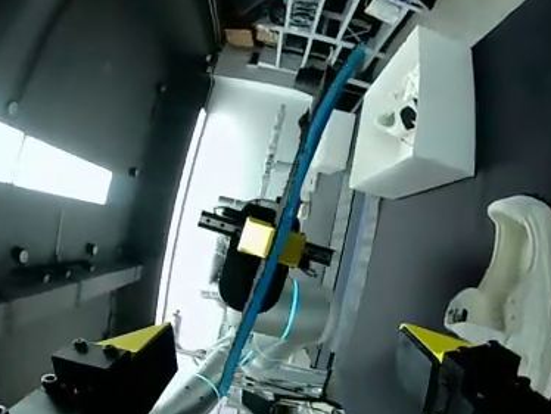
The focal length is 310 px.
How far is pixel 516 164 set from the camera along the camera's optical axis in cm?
37.1

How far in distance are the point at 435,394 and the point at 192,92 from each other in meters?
5.50

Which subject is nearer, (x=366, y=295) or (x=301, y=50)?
(x=366, y=295)

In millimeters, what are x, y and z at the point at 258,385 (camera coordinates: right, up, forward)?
(-134, -1297, 1990)

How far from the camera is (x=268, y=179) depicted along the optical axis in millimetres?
4228

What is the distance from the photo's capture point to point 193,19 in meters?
3.83

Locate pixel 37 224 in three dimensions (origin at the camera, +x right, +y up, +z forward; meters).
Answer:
(-2.448, -0.157, 2.488)

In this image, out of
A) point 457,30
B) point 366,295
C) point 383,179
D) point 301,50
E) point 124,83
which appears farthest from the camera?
point 301,50

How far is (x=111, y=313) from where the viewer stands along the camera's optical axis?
4606 millimetres

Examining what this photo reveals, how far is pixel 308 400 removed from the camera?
6.550 ft

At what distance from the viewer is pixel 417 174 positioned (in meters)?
0.57

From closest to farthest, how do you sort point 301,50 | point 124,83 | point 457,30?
1. point 457,30
2. point 124,83
3. point 301,50

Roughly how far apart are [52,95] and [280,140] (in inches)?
134.98

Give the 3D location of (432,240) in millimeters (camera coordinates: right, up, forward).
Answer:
(333, -71, 596)

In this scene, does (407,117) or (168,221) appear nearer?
(407,117)

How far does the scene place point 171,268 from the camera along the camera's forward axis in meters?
4.83

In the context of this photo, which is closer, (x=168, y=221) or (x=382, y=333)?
(x=382, y=333)

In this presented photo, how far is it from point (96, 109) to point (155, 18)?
5.497 ft

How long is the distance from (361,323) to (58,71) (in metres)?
3.24

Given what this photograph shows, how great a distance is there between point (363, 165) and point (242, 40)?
456.5cm

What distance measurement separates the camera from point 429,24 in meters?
2.38

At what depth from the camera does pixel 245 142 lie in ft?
16.29

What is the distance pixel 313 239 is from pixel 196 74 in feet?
13.86
